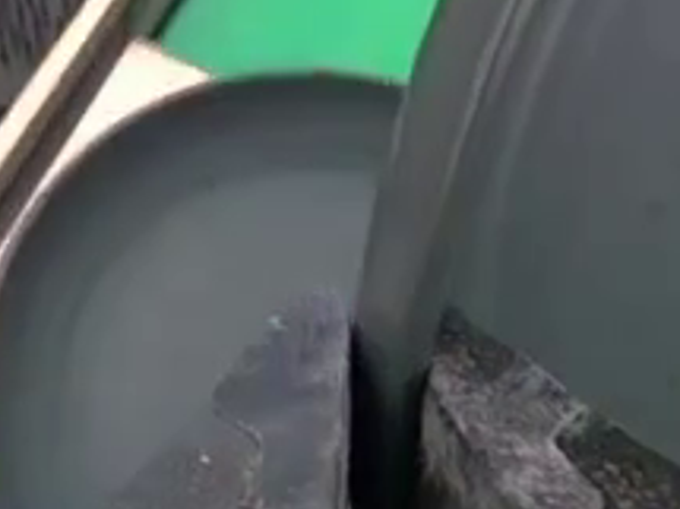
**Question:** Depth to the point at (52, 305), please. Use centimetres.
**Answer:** The depth is 22.6 centimetres.

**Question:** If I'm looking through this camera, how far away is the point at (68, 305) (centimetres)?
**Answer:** I'd say 22.7 centimetres.

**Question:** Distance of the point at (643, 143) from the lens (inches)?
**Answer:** That's 5.2 inches.

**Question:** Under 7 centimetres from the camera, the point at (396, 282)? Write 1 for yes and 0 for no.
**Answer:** 0

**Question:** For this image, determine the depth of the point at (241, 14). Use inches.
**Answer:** 14.7 inches, roughly.

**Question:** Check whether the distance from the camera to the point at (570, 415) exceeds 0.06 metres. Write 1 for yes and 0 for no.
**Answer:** 1

